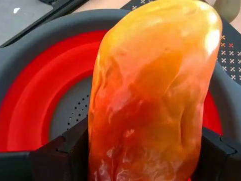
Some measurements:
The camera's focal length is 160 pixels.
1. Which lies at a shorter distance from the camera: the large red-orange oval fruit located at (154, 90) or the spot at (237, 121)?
the large red-orange oval fruit located at (154, 90)
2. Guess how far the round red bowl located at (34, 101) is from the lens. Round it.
about 15 cm
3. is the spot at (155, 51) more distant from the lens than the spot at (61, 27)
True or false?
false
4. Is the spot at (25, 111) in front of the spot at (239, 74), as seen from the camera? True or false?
true
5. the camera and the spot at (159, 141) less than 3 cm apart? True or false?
false
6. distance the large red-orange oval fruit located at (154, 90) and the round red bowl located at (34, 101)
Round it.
about 13 cm
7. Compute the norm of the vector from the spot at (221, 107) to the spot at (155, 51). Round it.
about 10 cm
